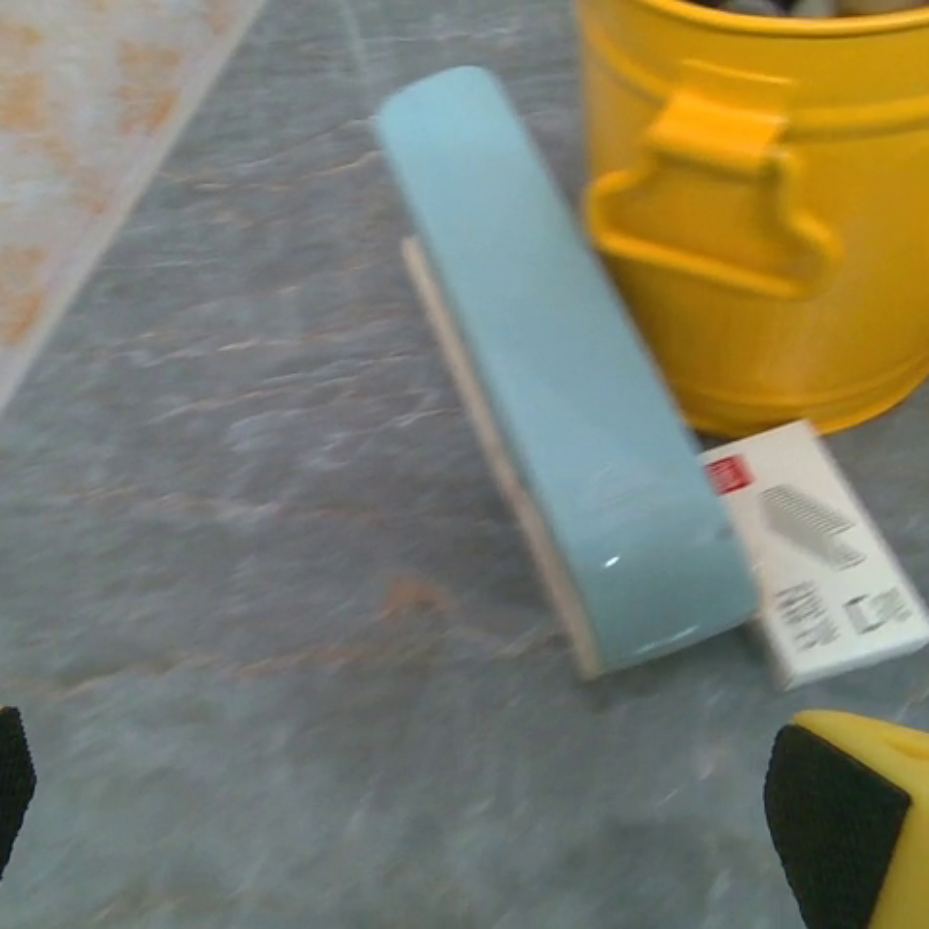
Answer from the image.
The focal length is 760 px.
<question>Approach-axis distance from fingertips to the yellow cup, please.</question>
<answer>6.3 cm</answer>
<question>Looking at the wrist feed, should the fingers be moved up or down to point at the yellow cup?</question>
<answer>Up</answer>
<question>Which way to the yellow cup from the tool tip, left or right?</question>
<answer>Right</answer>
